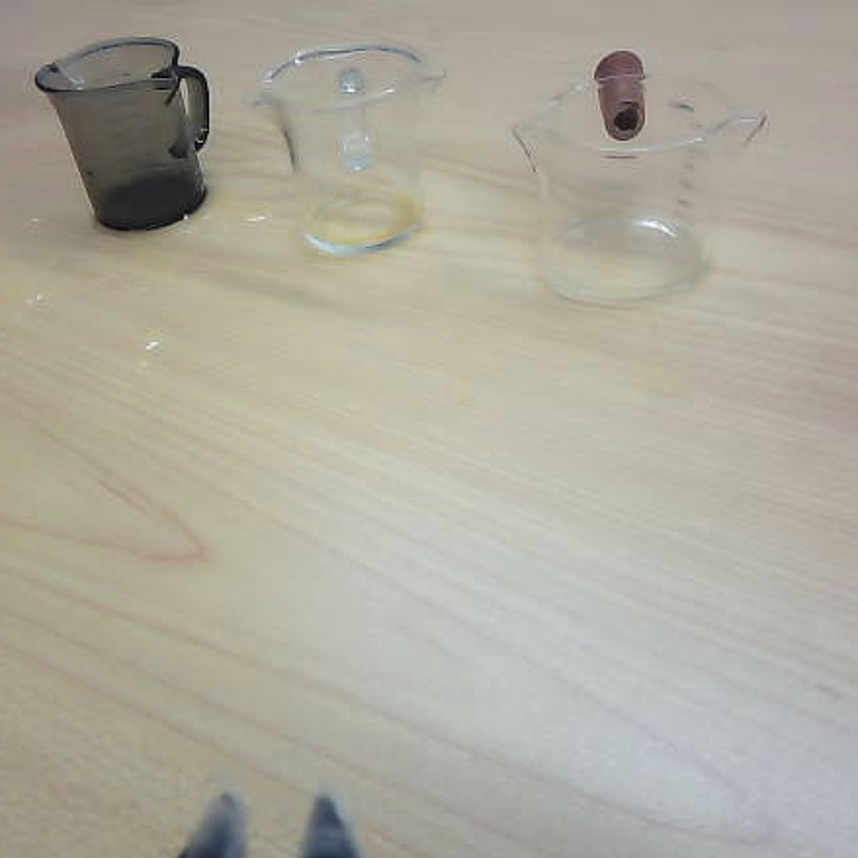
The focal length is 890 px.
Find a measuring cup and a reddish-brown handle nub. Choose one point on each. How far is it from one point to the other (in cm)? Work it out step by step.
Measuring cup: pixel (118, 98), depth ~ 34.4 cm
Reddish-brown handle nub: pixel (620, 73), depth ~ 33.6 cm
Difference in the image plane ~ 19.1 cm
Depth difference = 34.4 - 33.6 = 0.8 cm
Total distance = sqrt(difference in the image plane**2 + depth difference**2) = sqrt(19.1**2 + 0.8**2) = 19.1 cm
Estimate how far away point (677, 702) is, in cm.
19.7
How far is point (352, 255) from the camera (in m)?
0.35
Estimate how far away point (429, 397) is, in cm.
28.3
